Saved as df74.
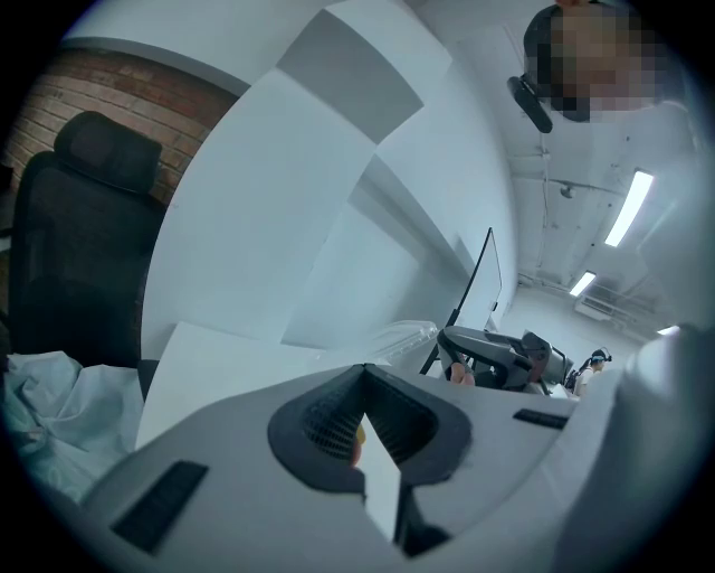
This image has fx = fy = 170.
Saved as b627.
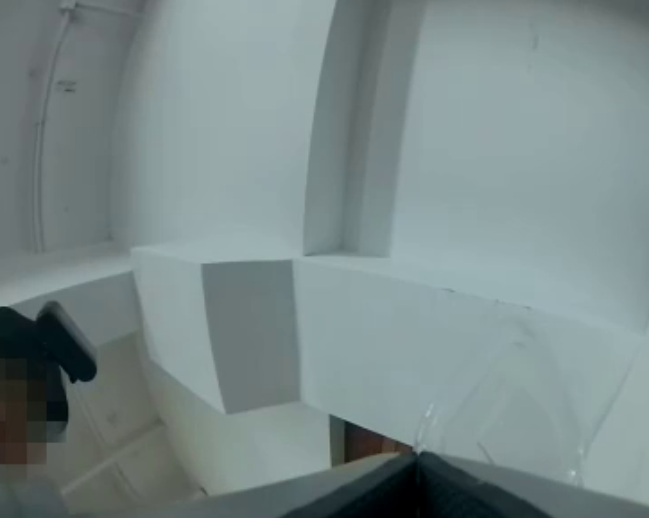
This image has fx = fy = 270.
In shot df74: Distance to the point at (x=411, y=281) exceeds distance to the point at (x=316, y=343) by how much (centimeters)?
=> It's 27.9 cm farther away.
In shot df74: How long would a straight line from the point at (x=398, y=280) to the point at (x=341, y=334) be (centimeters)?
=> About 45.3 cm.
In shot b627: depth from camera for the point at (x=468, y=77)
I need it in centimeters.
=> Maybe 54.2 cm.
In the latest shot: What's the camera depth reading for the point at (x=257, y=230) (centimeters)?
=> Maybe 76.0 cm.
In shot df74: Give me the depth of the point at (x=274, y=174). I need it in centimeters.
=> It's about 34.6 cm away.
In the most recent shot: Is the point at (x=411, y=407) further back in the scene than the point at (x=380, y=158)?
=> nope
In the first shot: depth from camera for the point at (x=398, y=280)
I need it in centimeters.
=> The depth is 98.4 cm.
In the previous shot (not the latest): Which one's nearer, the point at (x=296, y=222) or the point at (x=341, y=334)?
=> The point at (x=296, y=222) is the nearer one.
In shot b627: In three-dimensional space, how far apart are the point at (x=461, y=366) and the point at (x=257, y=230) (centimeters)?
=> ~60.3 cm
